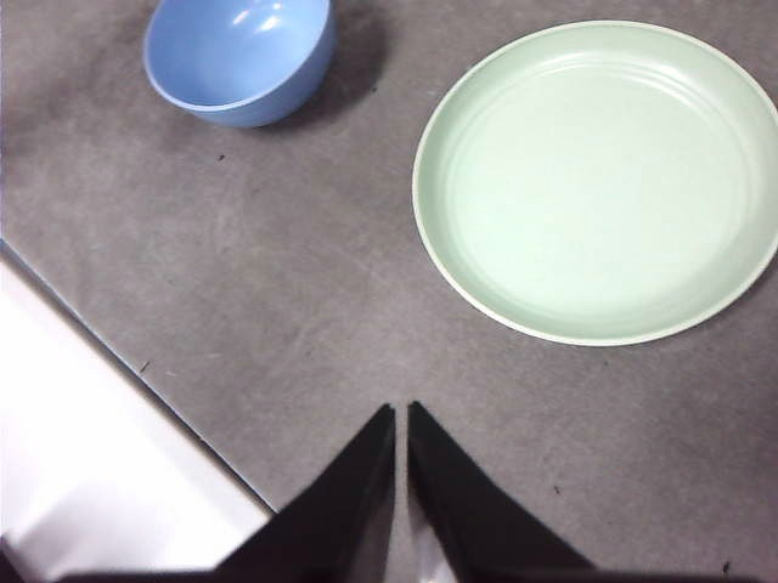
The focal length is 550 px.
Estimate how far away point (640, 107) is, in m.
0.337
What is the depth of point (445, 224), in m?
0.335
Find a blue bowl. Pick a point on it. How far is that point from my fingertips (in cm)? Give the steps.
Where the fingertips would meet: pixel (403, 421), depth ~ 12.3 cm
Blue bowl: pixel (234, 61), depth ~ 42.1 cm
Forward = object depth - fingertip depth = 42.1 - 12.3 = 29.8 cm
Right of the fingertips ~ -12.7 cm
Down from the fingertips ~ -20.5 cm
Straight-line distance = sqrt(forward**2 + right**2 + down**2) = sqrt(29.8**2 + (-12.7)**2 + (-20.5)**2) = 38.3 cm
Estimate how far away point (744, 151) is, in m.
0.315
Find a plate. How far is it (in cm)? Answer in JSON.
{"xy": [596, 169], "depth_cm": 33.1}
